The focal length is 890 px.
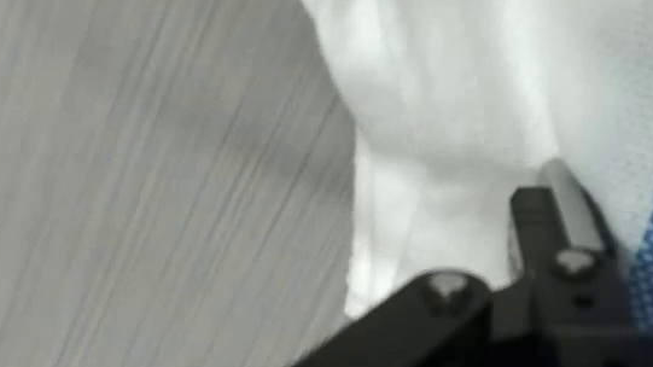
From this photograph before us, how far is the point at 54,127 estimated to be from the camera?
21.0 cm

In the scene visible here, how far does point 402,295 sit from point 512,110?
0.138 feet

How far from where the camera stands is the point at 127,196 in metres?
0.22

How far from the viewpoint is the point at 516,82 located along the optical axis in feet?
0.47

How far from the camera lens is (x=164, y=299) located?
235 mm

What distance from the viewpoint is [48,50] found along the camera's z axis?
0.20 metres

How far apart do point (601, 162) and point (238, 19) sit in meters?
0.09

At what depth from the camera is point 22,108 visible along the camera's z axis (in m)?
0.21

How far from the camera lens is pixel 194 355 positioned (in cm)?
24.5

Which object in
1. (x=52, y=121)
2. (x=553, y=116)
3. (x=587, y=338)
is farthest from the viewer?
(x=52, y=121)

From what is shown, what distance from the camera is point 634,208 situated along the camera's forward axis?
138mm

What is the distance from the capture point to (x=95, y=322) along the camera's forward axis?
9.51 inches

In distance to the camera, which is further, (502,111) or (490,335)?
(502,111)

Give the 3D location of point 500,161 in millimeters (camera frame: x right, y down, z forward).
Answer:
(30, -4, 150)

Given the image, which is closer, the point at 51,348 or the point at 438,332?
the point at 438,332

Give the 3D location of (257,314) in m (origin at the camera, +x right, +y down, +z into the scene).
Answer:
(-0.017, 0.033, 0.235)

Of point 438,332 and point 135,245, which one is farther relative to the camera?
point 135,245

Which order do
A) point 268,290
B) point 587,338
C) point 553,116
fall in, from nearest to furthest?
point 587,338, point 553,116, point 268,290

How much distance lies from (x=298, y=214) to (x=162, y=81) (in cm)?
4.5

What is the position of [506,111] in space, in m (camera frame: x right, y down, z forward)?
(0.030, -0.012, 0.145)

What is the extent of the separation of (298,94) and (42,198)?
0.07 meters

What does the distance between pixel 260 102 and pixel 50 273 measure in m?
0.07
